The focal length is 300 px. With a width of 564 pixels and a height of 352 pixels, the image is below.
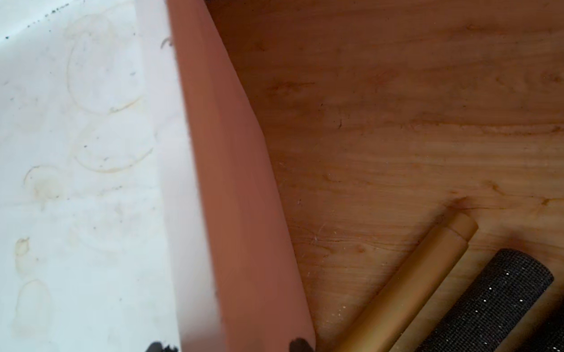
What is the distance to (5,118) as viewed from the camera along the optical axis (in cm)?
15.9

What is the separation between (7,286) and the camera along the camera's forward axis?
0.426 ft

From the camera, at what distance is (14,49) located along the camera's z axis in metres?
0.17

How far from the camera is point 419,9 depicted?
41.2 centimetres

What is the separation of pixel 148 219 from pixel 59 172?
0.06 meters

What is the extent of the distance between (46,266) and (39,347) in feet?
0.11

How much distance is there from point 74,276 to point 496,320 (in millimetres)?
331

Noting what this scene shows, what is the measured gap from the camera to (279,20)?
438 millimetres

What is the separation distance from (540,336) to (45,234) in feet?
1.27

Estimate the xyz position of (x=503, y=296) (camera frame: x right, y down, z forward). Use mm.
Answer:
(186, 98, 295)

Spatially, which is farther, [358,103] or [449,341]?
[358,103]

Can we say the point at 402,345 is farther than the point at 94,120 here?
Yes

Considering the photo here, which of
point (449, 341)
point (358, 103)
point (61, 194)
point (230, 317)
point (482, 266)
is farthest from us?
point (358, 103)

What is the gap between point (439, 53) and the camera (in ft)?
1.29

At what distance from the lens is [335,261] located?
344 mm

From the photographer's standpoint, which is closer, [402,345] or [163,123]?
[163,123]

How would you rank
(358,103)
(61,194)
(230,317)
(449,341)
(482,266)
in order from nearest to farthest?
1. (230,317)
2. (61,194)
3. (449,341)
4. (482,266)
5. (358,103)

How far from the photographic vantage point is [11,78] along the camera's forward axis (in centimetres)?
16.6

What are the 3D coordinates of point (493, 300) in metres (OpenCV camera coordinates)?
(0.179, 0.102, 0.296)

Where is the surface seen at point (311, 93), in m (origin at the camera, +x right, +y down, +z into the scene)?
(0.033, -0.098, 0.402)

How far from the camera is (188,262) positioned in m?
0.09

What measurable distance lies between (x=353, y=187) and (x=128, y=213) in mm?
276

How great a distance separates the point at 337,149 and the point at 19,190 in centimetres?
31.4
